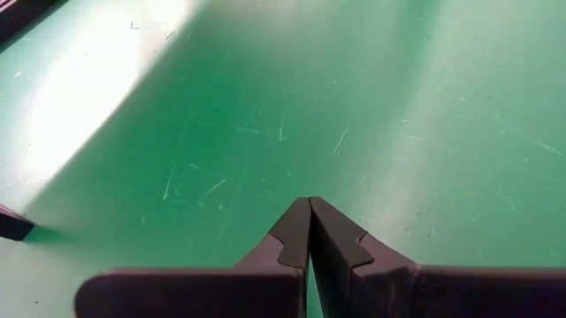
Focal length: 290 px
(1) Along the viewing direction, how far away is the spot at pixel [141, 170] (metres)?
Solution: 0.175 metres
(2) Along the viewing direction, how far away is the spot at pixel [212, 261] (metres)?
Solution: 0.139 metres
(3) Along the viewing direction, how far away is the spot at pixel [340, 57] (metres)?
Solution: 0.203 metres
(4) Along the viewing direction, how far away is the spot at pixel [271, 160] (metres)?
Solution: 0.165 metres
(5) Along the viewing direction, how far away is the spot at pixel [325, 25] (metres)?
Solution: 0.225 metres
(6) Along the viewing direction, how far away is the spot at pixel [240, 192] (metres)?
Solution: 0.157 metres
